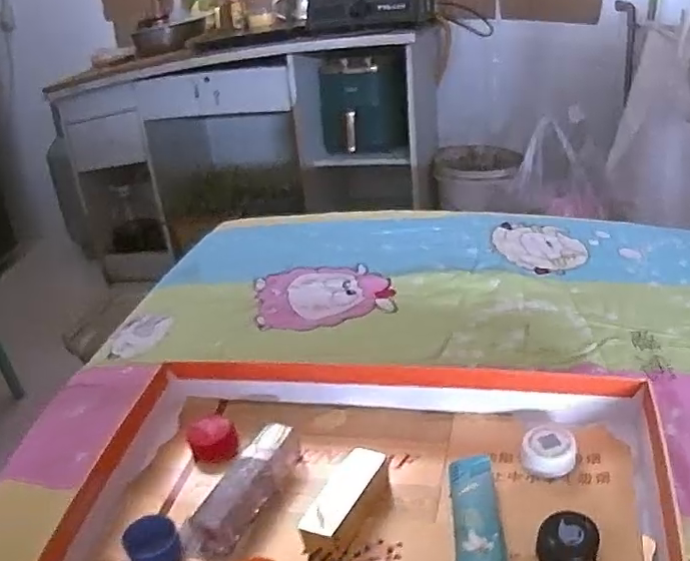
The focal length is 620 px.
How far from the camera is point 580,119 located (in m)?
1.392

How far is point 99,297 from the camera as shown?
210.5cm

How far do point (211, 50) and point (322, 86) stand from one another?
339mm

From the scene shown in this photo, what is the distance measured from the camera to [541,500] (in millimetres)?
282

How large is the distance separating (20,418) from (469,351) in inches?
60.60

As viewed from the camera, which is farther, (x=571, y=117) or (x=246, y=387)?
(x=571, y=117)

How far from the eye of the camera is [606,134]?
1883mm

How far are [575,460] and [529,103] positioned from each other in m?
1.842

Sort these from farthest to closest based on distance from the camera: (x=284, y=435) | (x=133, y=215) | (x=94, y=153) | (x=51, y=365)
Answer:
1. (x=133, y=215)
2. (x=94, y=153)
3. (x=51, y=365)
4. (x=284, y=435)

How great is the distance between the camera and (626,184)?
136.3 centimetres

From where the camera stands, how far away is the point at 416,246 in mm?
565

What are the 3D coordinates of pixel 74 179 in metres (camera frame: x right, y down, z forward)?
(-0.937, -0.386, 1.994)

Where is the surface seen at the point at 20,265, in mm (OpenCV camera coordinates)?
(-1487, -142, 2570)

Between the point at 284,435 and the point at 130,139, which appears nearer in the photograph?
the point at 284,435

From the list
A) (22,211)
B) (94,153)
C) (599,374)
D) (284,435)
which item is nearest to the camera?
(284,435)

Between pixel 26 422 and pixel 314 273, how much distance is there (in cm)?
134.7

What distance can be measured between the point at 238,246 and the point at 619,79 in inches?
65.37

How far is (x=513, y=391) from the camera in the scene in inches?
13.16

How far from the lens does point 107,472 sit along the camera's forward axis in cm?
32.1

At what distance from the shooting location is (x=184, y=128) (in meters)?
1.995

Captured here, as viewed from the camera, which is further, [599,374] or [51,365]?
[51,365]

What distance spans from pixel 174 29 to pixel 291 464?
1732 millimetres

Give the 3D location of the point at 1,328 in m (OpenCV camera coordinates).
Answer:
(-1.295, 0.103, 2.071)
